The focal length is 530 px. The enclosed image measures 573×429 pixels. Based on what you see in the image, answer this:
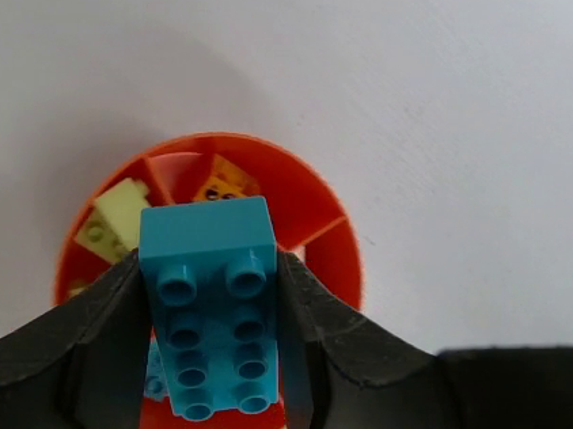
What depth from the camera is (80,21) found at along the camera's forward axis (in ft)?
0.983

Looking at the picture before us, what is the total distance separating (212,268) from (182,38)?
238 mm

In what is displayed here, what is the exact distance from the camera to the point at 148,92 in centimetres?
31.7

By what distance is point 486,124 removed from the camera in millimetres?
421

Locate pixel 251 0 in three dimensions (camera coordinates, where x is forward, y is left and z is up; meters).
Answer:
(0.342, 0.023, 0.139)

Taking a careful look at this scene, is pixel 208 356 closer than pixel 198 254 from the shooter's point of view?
No

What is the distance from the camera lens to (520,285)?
0.439 meters

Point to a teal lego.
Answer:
(205, 346)

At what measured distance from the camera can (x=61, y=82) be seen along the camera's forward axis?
0.973 ft

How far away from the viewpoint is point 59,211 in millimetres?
298

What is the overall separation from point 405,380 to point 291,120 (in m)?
0.322

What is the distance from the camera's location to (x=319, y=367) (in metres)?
0.073

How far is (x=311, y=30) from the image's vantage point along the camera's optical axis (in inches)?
14.16

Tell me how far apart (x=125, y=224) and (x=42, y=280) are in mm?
98

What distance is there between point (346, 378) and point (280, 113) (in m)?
0.302

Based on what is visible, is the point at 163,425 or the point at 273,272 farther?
the point at 163,425

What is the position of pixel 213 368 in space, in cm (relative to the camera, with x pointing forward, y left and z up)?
(14.6, 2.0, -4.2)

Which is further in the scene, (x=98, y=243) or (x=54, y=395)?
(x=98, y=243)
